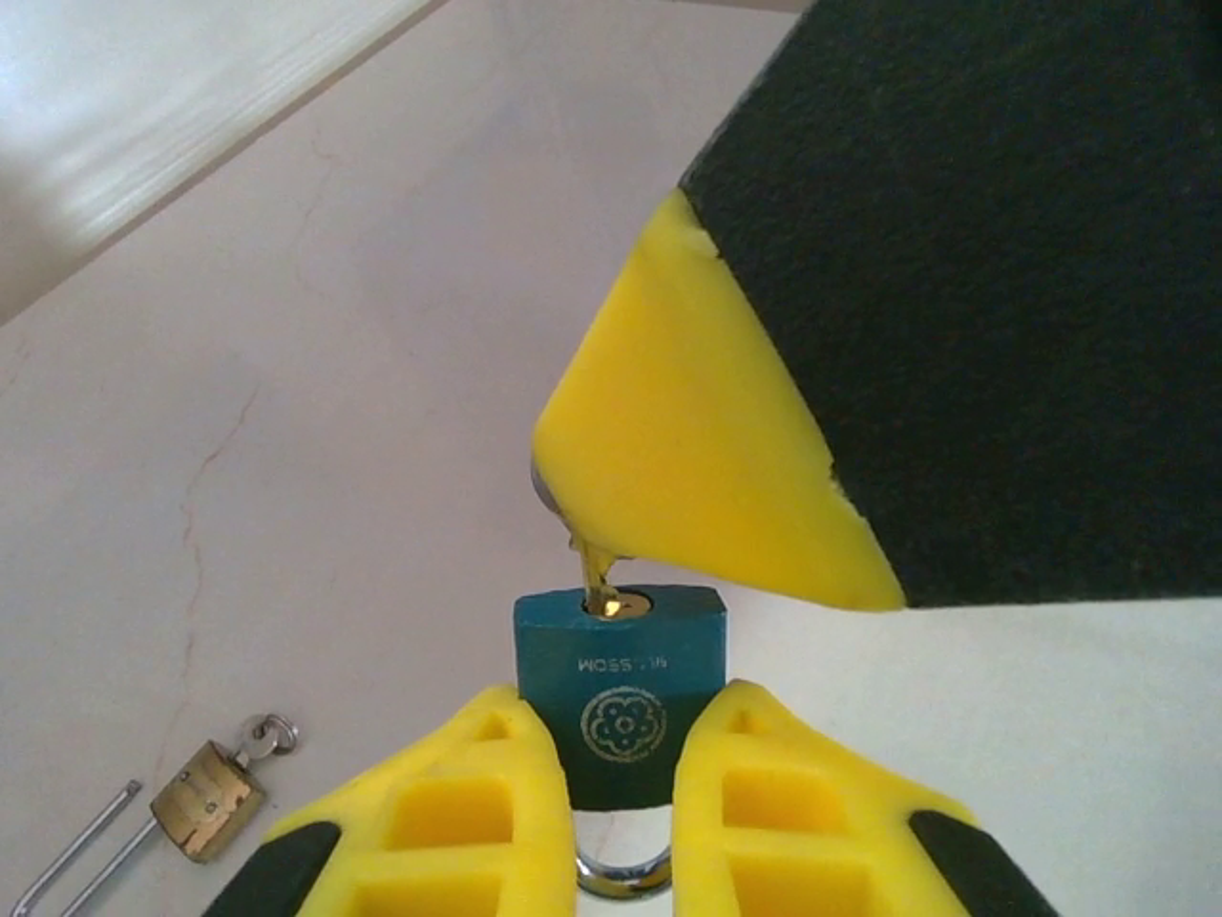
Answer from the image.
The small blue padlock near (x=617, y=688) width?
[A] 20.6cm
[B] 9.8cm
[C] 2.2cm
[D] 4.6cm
[C]

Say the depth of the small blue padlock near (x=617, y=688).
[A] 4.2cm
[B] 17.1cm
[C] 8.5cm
[C]

